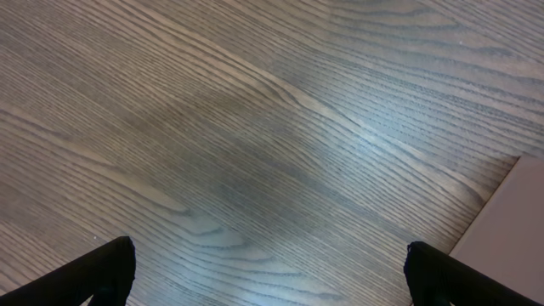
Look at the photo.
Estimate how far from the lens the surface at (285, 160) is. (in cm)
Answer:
Around 27.6 cm.
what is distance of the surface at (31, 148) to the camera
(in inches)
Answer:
Around 11.8 in.
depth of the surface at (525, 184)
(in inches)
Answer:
Around 9.2 in.
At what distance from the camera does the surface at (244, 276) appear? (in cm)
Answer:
Around 28.9 cm.
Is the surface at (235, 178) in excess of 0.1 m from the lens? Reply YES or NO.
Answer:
YES.
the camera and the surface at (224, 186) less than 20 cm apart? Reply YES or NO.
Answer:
NO.
